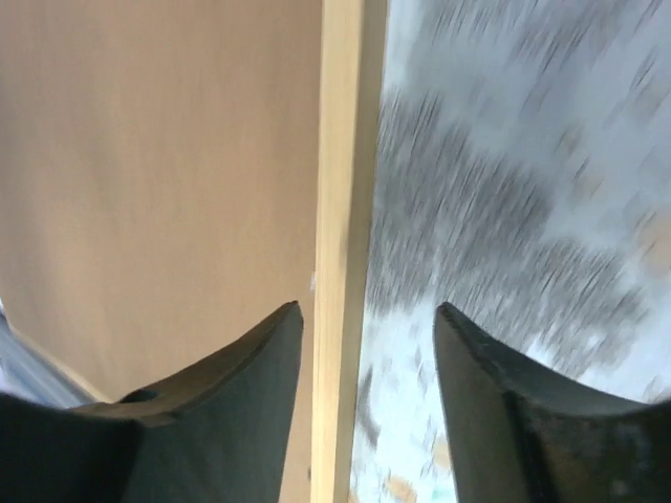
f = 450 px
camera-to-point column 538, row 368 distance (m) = 0.09
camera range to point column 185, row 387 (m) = 0.08
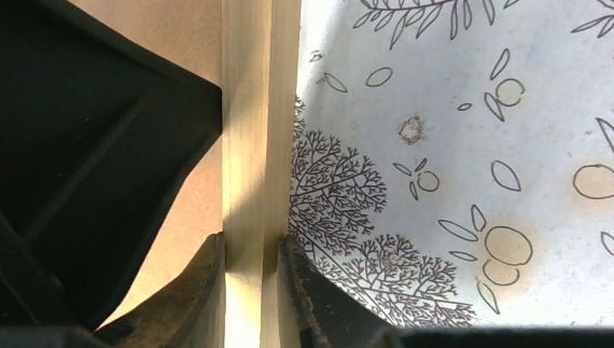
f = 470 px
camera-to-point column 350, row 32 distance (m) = 0.12
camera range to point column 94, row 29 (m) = 0.08
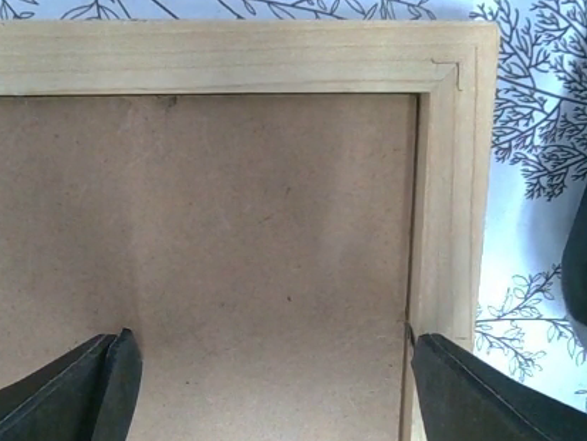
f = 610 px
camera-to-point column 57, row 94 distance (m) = 0.14
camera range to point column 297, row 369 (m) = 0.16
